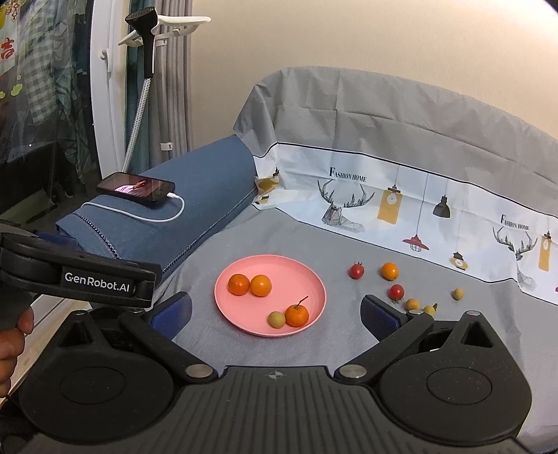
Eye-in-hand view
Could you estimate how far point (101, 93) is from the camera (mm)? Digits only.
836
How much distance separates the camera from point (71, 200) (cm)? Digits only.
172.7
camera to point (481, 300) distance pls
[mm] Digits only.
463
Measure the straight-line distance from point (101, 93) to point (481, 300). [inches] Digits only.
60.2
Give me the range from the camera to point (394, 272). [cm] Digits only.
52.3
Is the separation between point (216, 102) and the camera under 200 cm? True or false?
true
